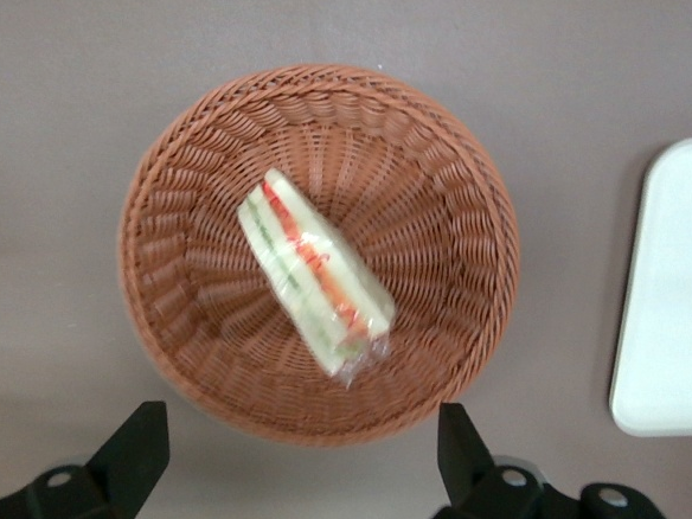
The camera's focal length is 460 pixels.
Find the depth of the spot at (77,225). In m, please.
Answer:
0.380 metres
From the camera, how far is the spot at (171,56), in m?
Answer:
0.344 metres
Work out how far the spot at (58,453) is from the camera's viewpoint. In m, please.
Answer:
0.443 metres
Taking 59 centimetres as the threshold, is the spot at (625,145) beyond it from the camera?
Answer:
No
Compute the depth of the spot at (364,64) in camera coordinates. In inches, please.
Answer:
13.7 inches
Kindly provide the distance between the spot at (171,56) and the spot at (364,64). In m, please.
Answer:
0.146 metres
